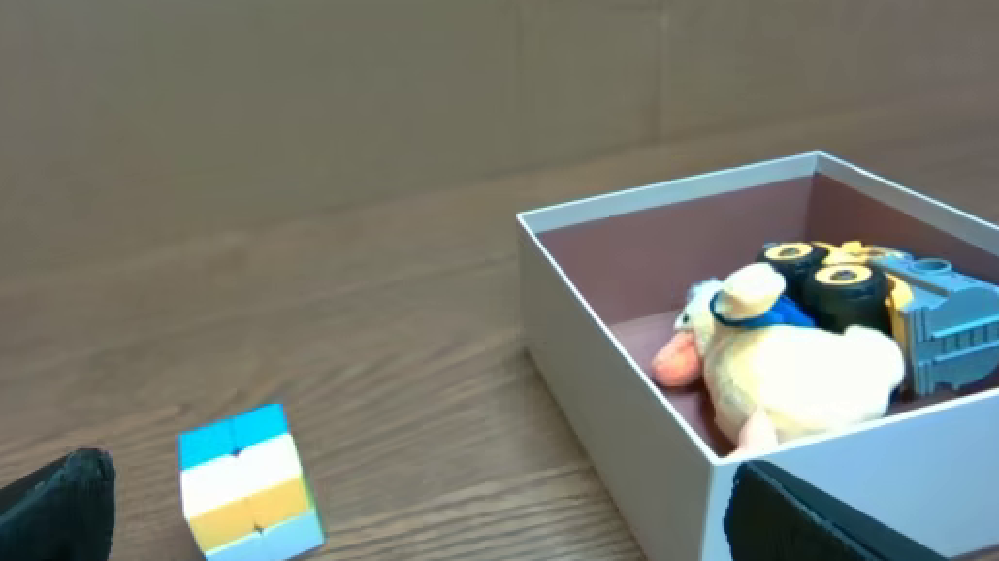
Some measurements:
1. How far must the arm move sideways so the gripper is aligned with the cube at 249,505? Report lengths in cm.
7.2 centimeters to the left.
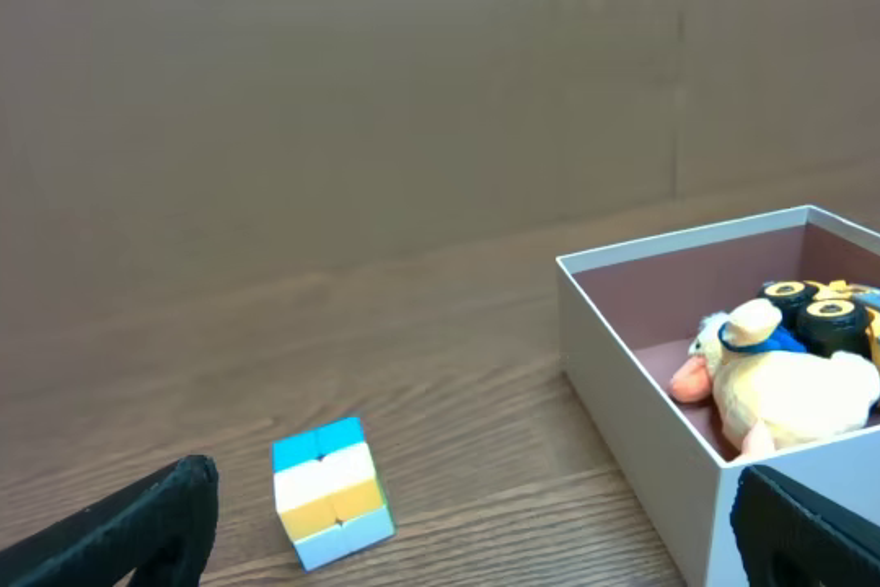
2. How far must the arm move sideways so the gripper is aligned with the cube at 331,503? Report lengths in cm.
7.2 centimeters to the left.
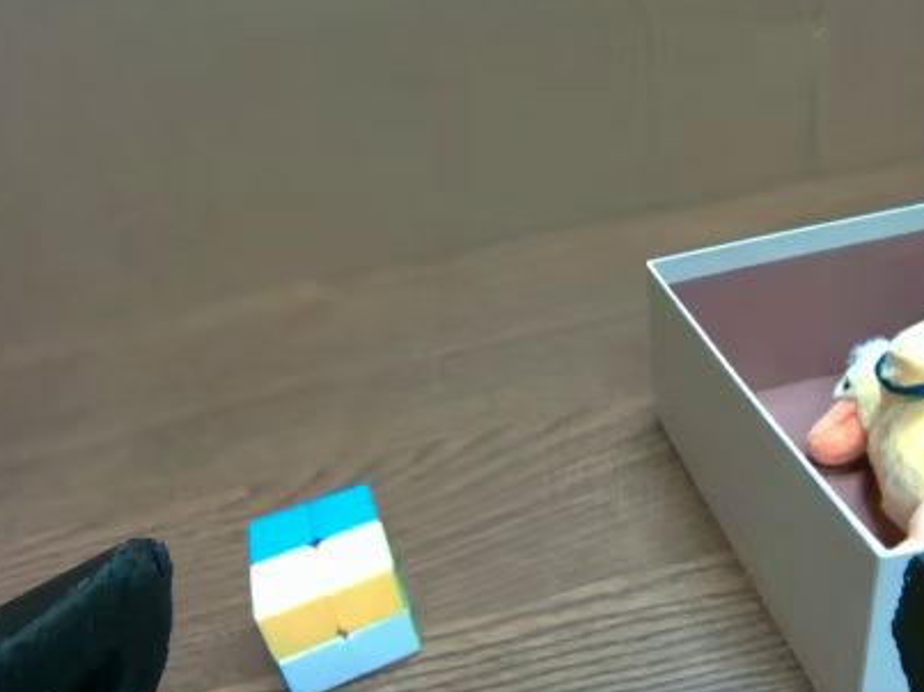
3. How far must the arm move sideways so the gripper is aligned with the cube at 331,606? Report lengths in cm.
7.2 centimeters to the left.
